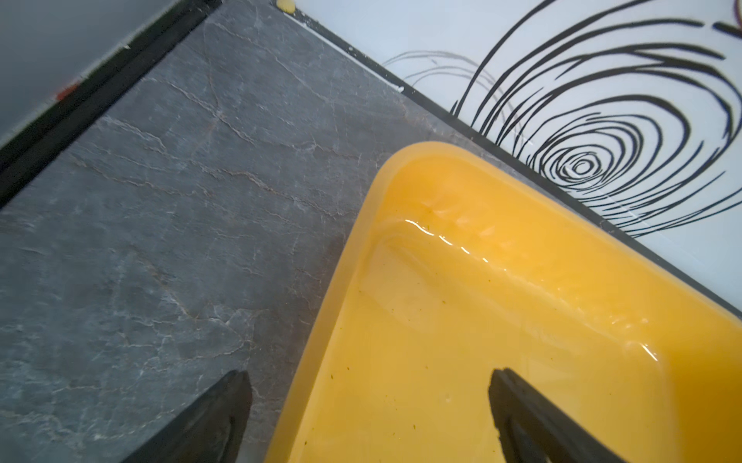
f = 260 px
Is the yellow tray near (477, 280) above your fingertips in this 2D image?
Yes.

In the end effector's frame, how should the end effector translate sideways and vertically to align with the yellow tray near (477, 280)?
Right by 9 cm, down by 4 cm.

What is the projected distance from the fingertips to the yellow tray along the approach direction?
11 cm.

